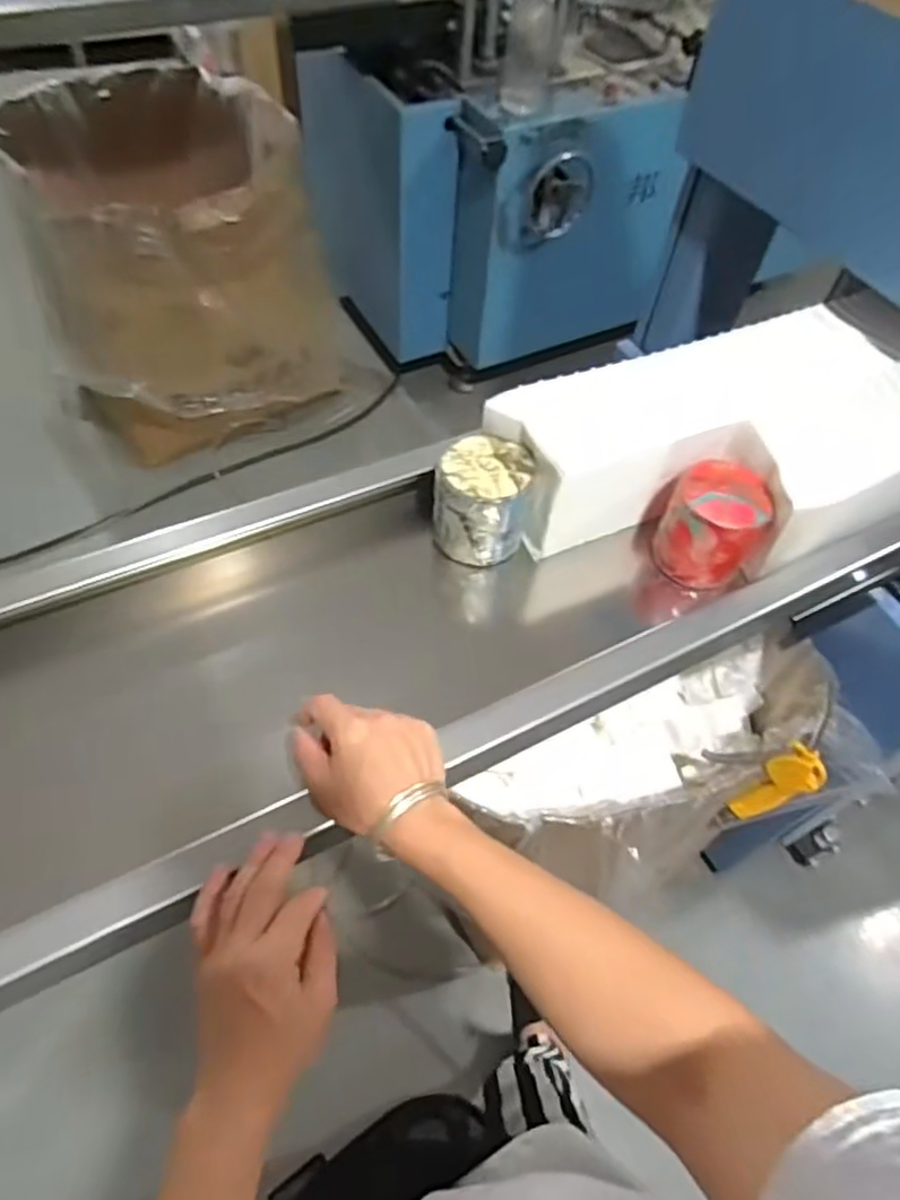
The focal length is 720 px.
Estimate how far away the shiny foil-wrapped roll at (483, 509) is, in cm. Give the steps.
Opposite edges: (483, 433), (483, 568)
Actual span ~ 12.7 cm
Span in pixels = 568 - 433 = 135 px
Distance = focal length * actual span / span in pixels = 720 * 12.7 / 135 = 67.7 cm
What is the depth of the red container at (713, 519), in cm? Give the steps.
Opposite edges: (743, 463), (689, 591)
Actual span ~ 13.2 cm
Span in pixels = sqrt((743 - 689)**2 + (591 - 463)**2) = 139 px
Distance = focal length * actual span / span in pixels = 720 * 13.2 / 139 = 68.4 cm
